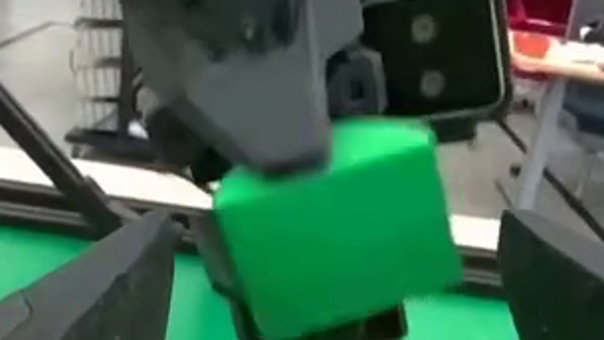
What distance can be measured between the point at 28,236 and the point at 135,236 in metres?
0.56

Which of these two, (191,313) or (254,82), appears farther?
(191,313)

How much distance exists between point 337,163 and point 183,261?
1.720ft

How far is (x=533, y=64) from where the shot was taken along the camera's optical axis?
2281 mm

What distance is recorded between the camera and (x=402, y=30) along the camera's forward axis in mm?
199

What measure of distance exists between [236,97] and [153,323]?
4.7 cm

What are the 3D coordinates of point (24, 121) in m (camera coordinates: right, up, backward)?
(-0.252, 0.044, -0.566)

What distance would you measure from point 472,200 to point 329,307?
9.433ft

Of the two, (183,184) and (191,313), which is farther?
(183,184)

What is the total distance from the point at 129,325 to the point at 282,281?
34mm

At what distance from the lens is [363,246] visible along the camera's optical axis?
0.360 ft

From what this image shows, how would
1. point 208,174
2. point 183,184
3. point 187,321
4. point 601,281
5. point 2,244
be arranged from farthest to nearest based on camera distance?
point 183,184, point 2,244, point 187,321, point 208,174, point 601,281

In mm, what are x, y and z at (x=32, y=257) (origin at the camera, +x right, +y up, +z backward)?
(-243, -79, -569)

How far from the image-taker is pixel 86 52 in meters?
2.55

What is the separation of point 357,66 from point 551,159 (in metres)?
3.34

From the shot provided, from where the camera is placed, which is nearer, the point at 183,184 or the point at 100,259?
the point at 100,259

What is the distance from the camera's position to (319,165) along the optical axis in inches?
4.17

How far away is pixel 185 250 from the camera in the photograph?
617mm

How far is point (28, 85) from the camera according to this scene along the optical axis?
3.18 m

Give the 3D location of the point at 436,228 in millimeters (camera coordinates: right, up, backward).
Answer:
(22, -10, -109)

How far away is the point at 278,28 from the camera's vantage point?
0.456 feet

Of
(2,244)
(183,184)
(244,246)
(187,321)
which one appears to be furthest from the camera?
(183,184)

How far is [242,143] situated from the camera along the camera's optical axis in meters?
0.11
